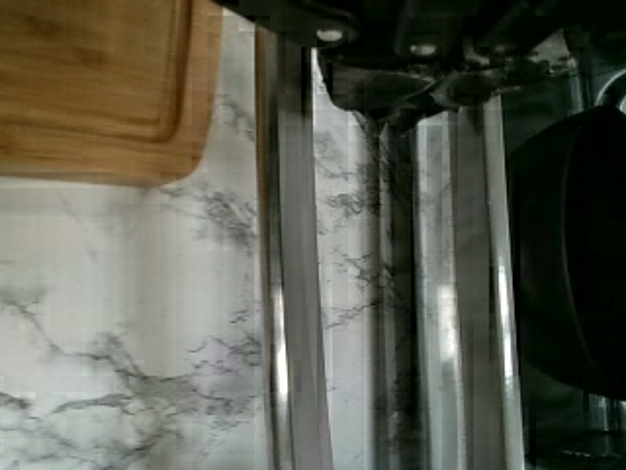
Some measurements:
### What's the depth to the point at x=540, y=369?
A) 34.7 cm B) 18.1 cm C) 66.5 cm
A

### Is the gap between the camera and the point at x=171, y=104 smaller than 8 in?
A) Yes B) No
B

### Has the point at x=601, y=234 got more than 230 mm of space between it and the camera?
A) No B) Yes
B

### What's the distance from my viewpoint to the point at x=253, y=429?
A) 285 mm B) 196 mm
A

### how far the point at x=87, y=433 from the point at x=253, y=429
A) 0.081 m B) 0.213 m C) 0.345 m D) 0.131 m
A

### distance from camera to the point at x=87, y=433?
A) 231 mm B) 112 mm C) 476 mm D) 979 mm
A

